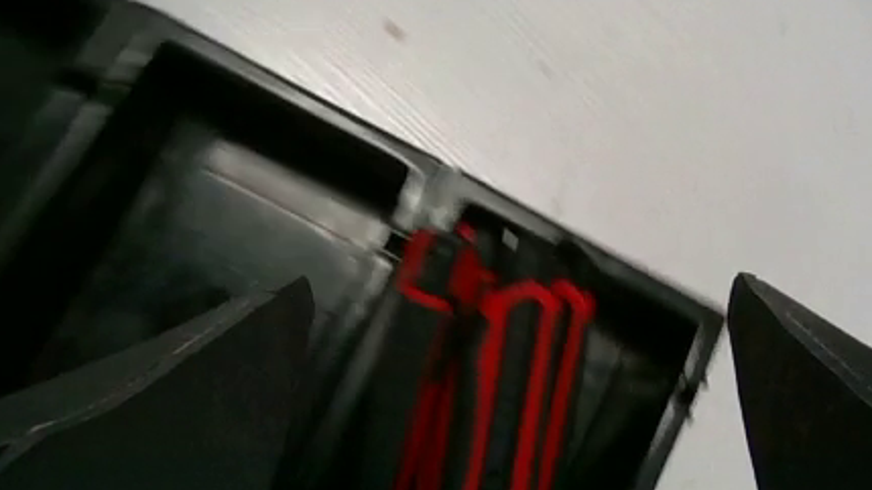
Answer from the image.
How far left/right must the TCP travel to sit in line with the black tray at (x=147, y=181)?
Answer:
16.5 cm to the left
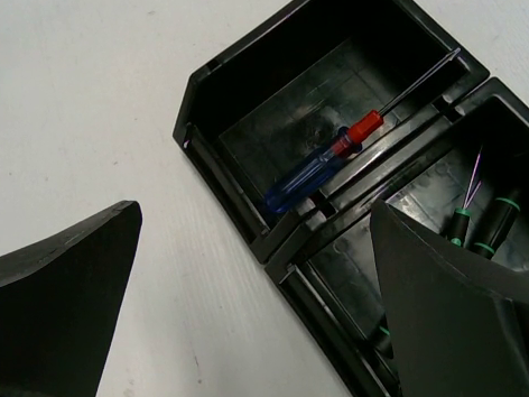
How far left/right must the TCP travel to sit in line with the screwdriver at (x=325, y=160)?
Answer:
4.1 cm to the right
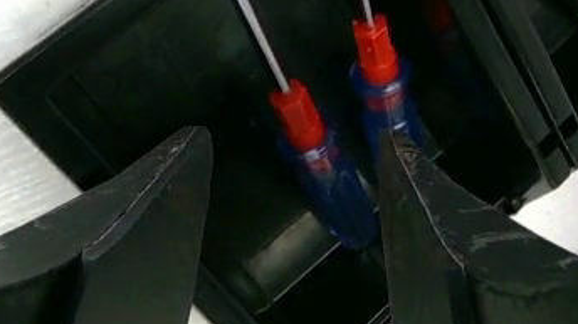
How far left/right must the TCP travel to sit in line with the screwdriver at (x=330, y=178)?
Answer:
1.0 cm to the right
